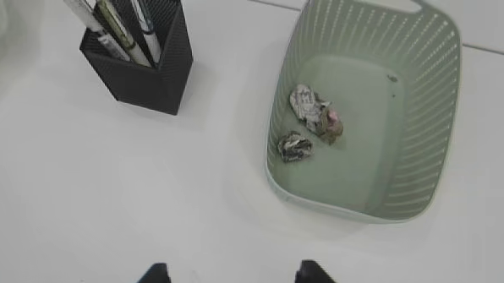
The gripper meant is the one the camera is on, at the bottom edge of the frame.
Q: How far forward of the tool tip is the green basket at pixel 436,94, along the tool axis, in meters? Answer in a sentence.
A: Looking down the gripper's axis, the fingertips are behind the green basket at pixel 436,94 by 0.301 m.
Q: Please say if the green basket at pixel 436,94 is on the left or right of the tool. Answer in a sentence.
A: To center on the green basket at pixel 436,94, the arm must translate right.
